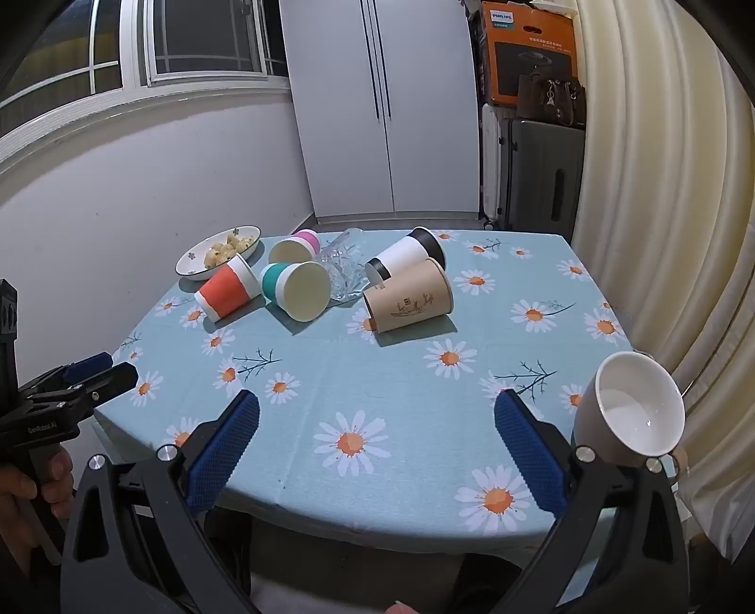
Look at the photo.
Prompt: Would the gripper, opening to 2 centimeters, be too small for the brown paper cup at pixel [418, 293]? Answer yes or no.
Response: Yes

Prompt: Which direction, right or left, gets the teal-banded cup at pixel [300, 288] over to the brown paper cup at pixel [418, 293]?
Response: Right

